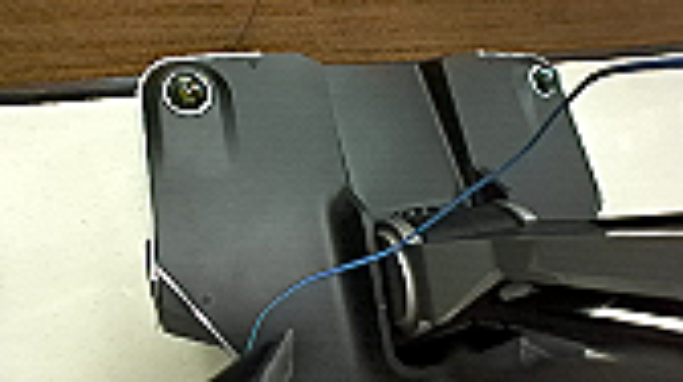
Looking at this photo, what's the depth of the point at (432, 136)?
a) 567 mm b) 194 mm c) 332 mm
a
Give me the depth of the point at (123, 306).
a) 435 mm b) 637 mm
b
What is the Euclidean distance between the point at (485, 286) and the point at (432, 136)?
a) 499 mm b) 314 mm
b
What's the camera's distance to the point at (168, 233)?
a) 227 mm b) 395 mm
b
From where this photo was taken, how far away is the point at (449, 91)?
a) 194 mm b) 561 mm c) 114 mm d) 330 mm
b
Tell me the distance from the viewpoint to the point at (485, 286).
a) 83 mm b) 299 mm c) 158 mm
b
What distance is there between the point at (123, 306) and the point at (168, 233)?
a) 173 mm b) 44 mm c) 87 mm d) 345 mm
d
